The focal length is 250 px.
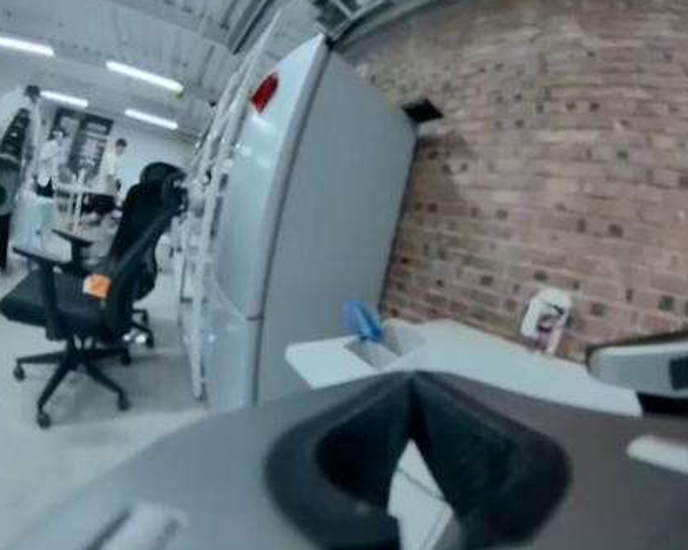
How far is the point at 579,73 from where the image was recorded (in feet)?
1.46

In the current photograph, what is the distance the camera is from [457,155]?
32.88 inches

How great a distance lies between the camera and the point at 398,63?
1.12m

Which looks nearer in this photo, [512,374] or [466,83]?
[512,374]

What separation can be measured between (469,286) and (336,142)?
0.65 metres

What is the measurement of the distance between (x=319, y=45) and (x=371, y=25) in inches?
58.52

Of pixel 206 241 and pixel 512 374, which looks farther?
pixel 206 241

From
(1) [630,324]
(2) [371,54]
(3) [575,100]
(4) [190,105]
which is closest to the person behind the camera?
(1) [630,324]

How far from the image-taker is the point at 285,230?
701mm

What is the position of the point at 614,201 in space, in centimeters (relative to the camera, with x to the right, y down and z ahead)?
(74.2, -19.3, 42.5)

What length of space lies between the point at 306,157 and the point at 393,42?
128.0 centimetres

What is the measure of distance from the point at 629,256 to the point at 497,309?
1.418 ft

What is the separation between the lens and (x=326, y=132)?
683 mm

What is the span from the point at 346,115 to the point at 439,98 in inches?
21.39

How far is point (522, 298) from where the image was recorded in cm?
64.6

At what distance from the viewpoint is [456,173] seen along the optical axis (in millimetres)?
840

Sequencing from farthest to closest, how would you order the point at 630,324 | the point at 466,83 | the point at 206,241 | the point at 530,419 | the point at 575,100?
1. the point at 206,241
2. the point at 466,83
3. the point at 575,100
4. the point at 630,324
5. the point at 530,419

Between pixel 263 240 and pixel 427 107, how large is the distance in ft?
2.42

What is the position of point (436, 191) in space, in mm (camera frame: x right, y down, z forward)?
(359, -332, 911)

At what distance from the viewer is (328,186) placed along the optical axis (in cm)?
74.5

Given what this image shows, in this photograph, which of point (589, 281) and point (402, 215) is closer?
point (589, 281)

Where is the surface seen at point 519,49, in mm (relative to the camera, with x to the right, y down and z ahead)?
(650, -911, 599)

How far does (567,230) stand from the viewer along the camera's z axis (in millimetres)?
538
